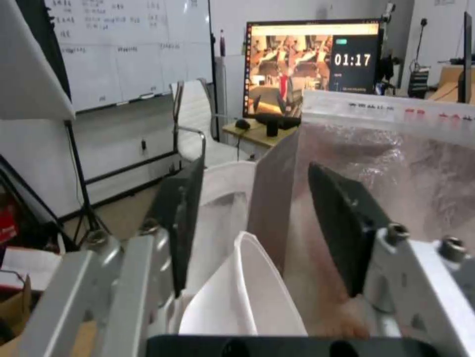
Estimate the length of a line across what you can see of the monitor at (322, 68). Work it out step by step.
True size ≈ 63.2 cm
Endpoints: (245, 70), (376, 67)
Size in the image = √((376 - 245)² + (70 - 67)²) = 131 px
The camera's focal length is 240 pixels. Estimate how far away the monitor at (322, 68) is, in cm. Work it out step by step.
Distance from the camera = focal length × true size / size in the image = 240 × 63.2 / 131 = 115.8 cm
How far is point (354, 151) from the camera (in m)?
0.34
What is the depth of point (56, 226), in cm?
202.7
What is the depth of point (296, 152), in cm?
36.4
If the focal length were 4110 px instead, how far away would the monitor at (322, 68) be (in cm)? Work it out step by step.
Distance from the camera = focal length × true size / size in the image = 4110 × 63.2 / 131 = 1982.8 cm
